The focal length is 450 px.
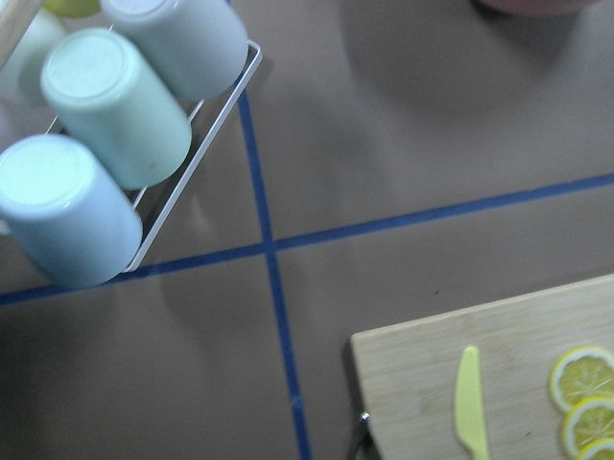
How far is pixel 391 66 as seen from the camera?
0.383 metres

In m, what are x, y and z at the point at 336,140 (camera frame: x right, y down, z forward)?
(0.024, -0.078, 0.378)

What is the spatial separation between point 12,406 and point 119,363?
93 millimetres

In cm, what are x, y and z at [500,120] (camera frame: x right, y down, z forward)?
(16.4, -9.6, 37.9)

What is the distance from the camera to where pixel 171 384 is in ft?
1.186

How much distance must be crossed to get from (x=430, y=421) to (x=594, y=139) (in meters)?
0.271

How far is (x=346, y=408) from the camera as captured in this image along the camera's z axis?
1.167 ft

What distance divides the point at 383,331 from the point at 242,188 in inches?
6.47

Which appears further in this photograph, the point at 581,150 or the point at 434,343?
the point at 581,150

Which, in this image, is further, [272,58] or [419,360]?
[272,58]

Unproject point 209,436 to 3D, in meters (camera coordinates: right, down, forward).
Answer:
(-0.078, 0.163, 0.357)

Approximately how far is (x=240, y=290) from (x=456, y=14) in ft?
0.989

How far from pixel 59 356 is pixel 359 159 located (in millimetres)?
296

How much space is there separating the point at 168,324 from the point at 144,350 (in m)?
0.028

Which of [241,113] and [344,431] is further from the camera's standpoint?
[241,113]

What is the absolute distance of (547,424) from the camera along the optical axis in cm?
34.1

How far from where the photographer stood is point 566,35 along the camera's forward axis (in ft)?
1.261

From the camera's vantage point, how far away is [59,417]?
360 millimetres

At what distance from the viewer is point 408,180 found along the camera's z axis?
1.231 ft

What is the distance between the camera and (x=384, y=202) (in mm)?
374

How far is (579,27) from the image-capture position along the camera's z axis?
385 millimetres
